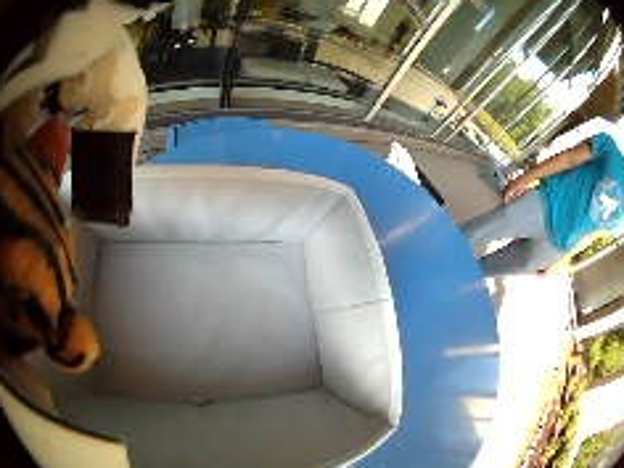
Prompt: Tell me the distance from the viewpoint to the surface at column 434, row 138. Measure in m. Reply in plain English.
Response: Seen from the camera, the surface at column 434, row 138 lies at a depth of 2.172 metres.

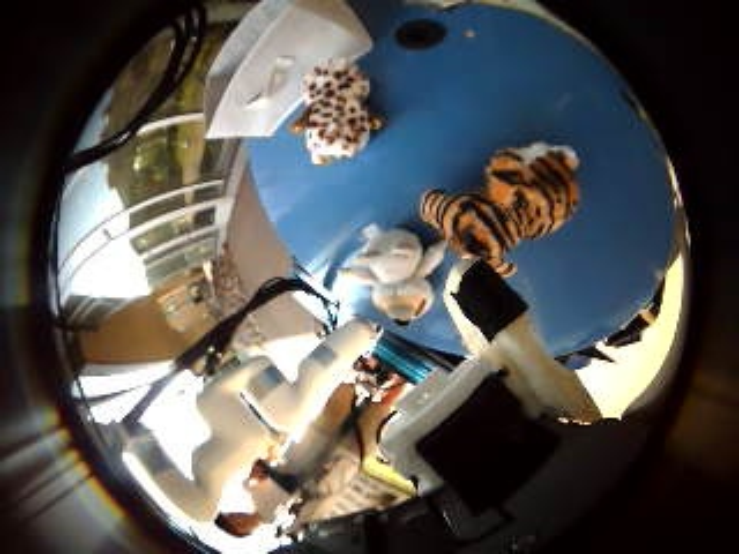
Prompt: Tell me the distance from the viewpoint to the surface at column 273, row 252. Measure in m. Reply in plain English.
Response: Seen from the camera, the surface at column 273, row 252 lies at a depth of 2.054 metres.

